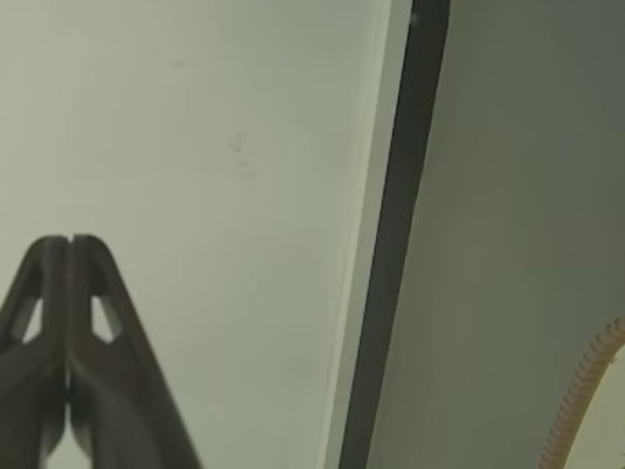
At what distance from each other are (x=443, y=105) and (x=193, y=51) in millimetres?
270

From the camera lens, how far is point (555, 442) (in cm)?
46.9

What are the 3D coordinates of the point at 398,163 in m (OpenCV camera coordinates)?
(0.084, -0.074, 0.752)

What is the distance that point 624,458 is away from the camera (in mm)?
484

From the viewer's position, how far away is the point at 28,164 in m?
0.60

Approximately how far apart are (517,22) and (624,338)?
339 mm

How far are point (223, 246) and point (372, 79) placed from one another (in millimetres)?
222

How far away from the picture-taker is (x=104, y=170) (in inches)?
24.89

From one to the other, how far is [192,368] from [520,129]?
412 millimetres

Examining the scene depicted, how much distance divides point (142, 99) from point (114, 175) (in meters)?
0.08

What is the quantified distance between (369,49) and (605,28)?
0.19 m

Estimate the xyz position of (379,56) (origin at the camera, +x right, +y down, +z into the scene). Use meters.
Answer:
(0.061, -0.173, 0.698)

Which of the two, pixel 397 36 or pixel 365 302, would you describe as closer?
pixel 397 36

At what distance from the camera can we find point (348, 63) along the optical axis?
68.8cm

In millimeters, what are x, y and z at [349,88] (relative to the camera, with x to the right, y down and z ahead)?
(33, -145, 700)

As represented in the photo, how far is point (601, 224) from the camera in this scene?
61.1 cm

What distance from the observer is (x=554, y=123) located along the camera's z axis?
0.64 m

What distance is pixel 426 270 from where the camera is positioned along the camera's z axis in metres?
0.80

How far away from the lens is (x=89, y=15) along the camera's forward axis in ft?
1.86
